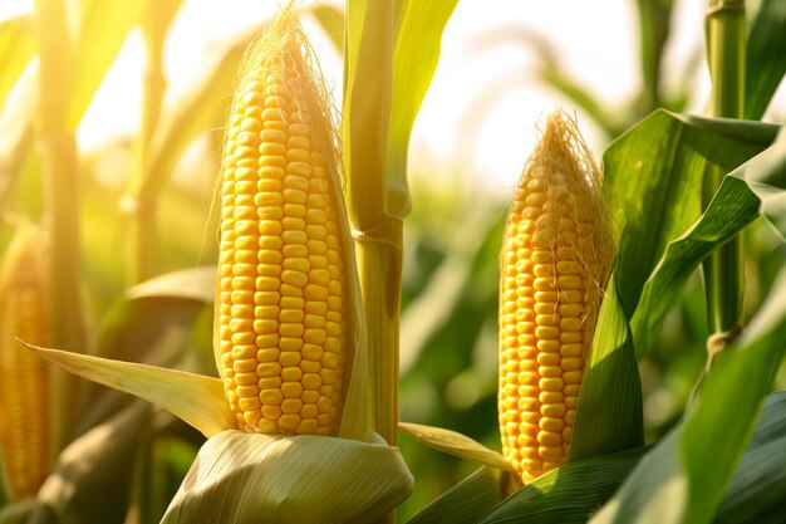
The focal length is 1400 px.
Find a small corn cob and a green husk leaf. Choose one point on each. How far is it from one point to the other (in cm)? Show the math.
Small corn cob: at (280, 246), depth ≈ 61.9 cm
Green husk leaf: at (155, 386), depth ≈ 62.9 cm
Gap in the image plane ≈ 8.5 cm
Depth gap = 62.9 - 61.9 = 1.0 cm
Straight-line distance = √(gap in the image plane² + depth gap²) = √(8.5² + 1.0²) = 8.6 cm
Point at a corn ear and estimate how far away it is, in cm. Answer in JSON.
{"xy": [549, 295], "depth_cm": 65.8}
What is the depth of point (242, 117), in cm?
64.7
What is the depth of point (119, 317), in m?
0.957
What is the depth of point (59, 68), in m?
0.874
